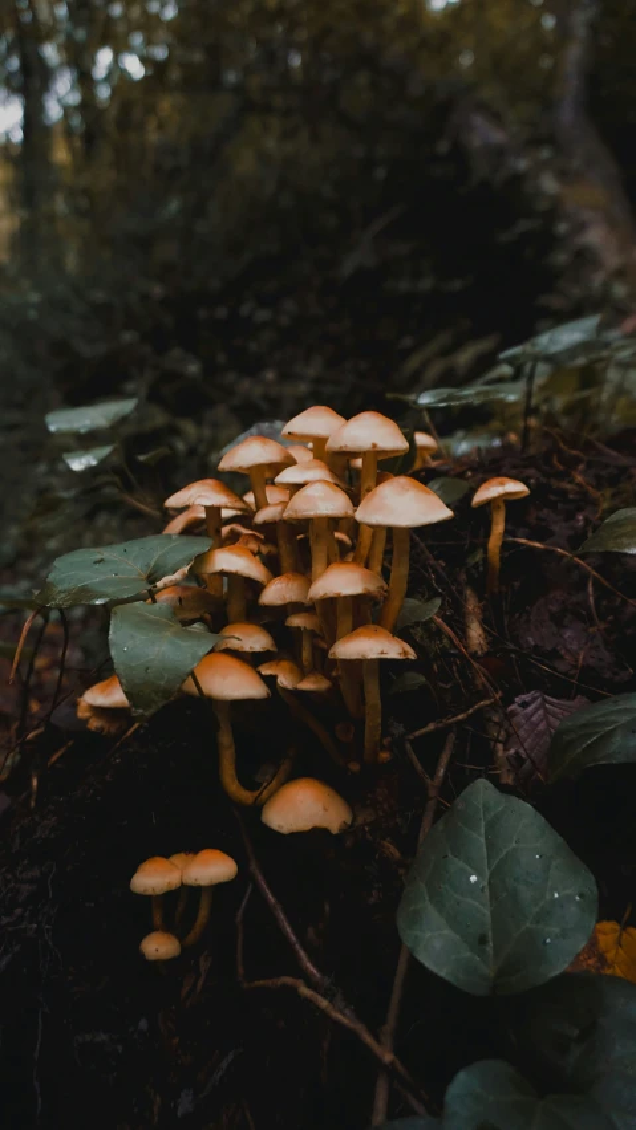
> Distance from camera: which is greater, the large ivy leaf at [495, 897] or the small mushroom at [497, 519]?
The small mushroom lies farther out.
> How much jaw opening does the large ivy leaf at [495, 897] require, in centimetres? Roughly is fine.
It's about 6cm across.
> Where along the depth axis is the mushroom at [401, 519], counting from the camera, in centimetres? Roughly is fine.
That's 27cm.
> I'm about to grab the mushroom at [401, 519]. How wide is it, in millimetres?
Just about 32mm.
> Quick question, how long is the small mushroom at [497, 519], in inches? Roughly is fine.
It comes to about 2in.
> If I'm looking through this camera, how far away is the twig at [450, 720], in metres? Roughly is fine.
0.31m.
